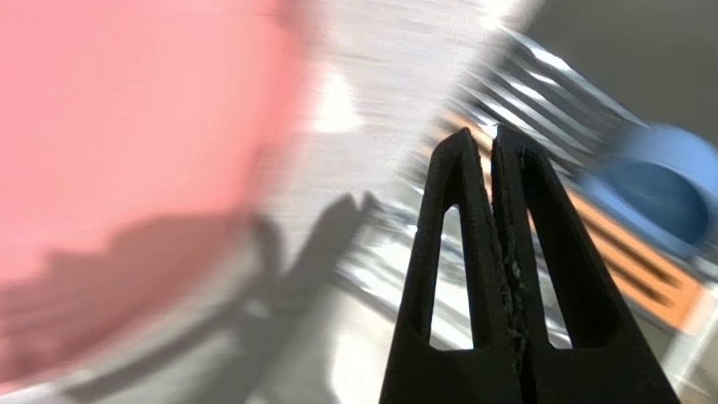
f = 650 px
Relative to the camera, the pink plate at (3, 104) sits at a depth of 222mm.
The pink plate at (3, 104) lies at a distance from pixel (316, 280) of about 114mm.
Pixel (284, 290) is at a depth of 216mm.
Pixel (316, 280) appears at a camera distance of 216mm.
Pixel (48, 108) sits 222mm from the camera.
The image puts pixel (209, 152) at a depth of 220mm.
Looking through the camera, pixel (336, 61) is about 224mm away.
